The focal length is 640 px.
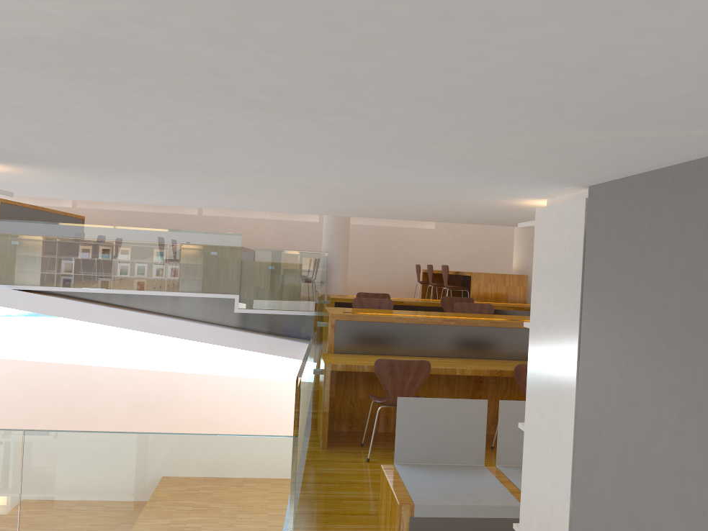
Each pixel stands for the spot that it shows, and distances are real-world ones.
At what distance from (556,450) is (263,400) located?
34.1 ft

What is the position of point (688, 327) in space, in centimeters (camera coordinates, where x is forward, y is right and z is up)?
(122, 64, -12)

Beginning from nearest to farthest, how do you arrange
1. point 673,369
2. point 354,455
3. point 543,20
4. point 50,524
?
point 543,20 < point 673,369 < point 50,524 < point 354,455

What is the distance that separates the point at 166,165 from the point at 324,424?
3.15m

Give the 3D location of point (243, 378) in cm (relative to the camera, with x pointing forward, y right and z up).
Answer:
(1172, -203, -206)

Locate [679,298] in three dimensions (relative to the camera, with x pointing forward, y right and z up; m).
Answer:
(1.26, 0.64, -0.07)

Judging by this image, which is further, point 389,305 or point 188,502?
point 389,305

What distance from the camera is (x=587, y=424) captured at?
1610mm

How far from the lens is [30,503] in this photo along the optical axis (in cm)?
288

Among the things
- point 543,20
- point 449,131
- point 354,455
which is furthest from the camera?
point 354,455

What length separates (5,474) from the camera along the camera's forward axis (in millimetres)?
2868

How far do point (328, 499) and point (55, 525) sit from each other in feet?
4.54

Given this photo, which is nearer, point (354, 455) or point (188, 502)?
point (188, 502)

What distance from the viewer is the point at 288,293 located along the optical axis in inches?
319

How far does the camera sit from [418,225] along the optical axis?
40.2 feet

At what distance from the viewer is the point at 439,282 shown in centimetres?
1155

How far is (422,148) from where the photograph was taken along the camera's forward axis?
1267 millimetres

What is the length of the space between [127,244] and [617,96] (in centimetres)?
758

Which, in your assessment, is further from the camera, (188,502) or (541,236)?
(188,502)

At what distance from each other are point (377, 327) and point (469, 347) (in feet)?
2.53

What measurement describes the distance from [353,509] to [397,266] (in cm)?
870

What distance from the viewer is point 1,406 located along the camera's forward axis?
1130cm

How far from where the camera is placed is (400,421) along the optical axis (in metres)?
3.15
